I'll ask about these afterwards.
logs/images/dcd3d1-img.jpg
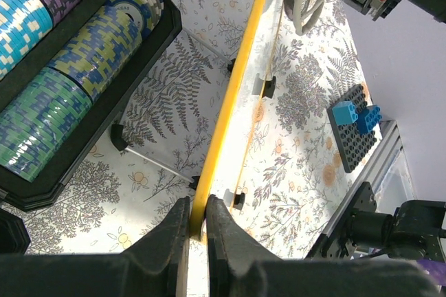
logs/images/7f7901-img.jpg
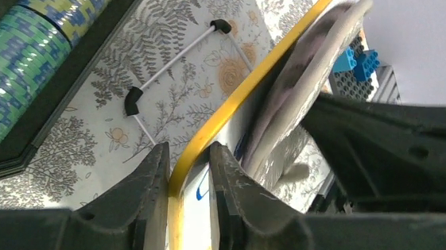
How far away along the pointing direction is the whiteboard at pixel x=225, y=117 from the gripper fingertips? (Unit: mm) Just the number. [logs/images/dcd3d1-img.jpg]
27
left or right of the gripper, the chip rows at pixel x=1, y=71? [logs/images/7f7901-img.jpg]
left
